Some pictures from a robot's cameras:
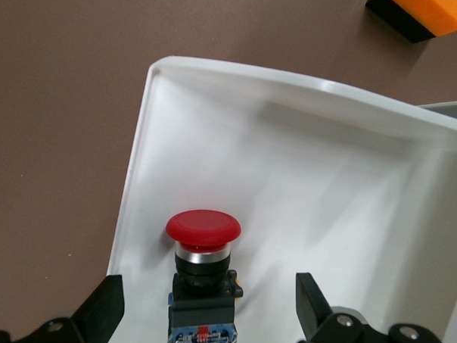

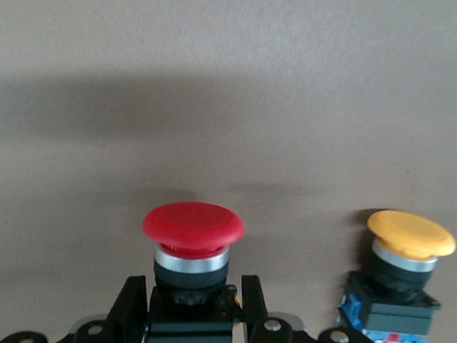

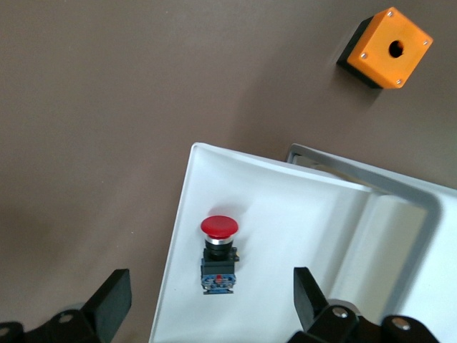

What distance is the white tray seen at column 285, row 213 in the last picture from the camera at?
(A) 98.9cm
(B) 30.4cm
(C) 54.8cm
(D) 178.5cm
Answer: B
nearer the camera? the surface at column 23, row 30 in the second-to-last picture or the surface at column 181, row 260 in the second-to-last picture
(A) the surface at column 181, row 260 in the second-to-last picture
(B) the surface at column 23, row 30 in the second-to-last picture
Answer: A
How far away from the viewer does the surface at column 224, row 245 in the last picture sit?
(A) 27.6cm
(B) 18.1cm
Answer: A
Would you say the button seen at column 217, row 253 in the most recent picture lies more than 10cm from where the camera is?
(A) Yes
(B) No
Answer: A
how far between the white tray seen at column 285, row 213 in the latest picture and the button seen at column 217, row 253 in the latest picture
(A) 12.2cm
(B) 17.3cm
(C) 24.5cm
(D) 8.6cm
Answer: D
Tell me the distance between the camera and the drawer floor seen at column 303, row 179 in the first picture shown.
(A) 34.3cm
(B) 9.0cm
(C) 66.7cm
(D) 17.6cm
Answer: D
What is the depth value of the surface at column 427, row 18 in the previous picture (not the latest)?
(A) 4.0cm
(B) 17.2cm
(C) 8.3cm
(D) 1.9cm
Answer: B
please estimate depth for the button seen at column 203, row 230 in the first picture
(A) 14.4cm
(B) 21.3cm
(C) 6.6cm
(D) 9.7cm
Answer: A
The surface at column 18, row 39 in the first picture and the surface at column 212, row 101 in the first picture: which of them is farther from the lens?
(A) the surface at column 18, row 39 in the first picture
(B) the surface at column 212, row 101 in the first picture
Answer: A
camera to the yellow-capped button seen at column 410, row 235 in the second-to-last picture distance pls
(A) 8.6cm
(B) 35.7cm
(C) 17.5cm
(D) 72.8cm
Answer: C
